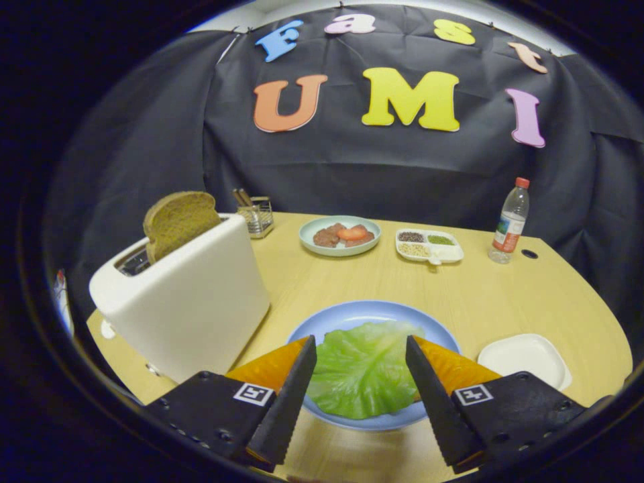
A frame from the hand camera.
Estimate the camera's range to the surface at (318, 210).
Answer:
Around 32.2 in.
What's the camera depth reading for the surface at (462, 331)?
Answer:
Approximately 9.1 in.
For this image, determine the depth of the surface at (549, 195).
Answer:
Approximately 18.4 in.
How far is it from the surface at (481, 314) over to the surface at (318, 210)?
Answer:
My estimate is 26.8 in.
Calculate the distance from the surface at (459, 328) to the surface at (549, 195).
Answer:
About 32.2 in.
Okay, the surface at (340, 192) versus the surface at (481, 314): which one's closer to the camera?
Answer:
The surface at (481, 314), by the look of it.
